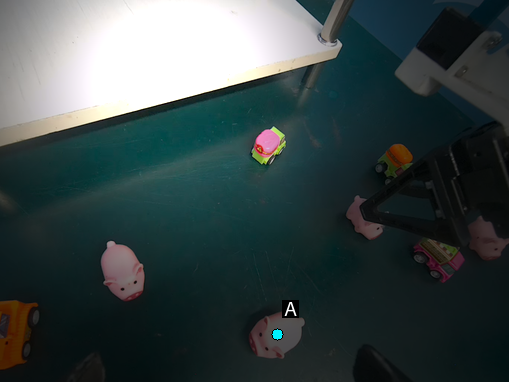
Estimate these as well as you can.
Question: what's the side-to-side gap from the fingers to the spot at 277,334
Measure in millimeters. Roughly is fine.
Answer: 45mm right

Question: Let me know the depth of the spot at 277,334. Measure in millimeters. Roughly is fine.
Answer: ~213mm

